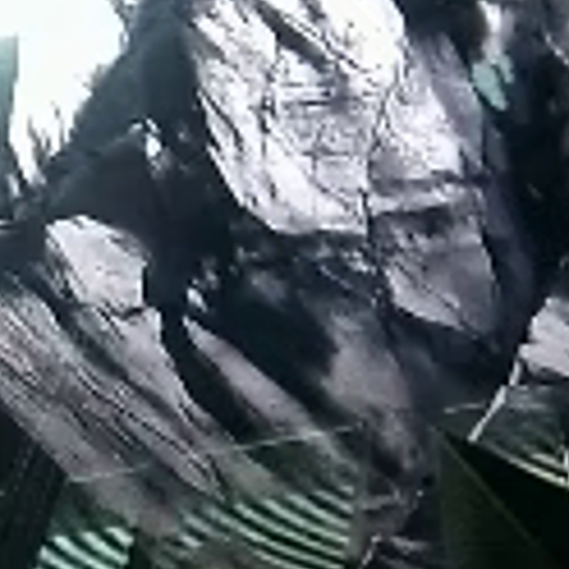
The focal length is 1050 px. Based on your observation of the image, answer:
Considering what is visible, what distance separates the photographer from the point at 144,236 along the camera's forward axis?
0.982 ft

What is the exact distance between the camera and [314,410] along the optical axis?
32.9 cm

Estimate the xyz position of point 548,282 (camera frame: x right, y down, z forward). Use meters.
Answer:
(0.074, -0.001, 0.305)

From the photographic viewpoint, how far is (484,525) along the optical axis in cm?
14.9

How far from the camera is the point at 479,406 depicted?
327 mm

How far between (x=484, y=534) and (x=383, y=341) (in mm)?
167

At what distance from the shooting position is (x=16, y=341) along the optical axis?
12.47 inches

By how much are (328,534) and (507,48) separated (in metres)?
0.169

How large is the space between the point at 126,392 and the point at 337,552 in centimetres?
9.3

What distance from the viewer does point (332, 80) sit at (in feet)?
0.907

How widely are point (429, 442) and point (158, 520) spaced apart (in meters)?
0.094

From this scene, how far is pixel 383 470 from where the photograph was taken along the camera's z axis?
33.9cm

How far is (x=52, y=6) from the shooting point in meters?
0.266

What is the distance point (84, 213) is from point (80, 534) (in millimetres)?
123

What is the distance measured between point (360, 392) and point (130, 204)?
9.2 cm

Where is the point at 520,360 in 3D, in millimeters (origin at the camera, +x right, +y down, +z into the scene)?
(69, 22, 318)

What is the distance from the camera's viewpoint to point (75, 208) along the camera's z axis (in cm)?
29.5

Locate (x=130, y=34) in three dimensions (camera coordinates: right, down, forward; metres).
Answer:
(-0.040, -0.064, 0.270)
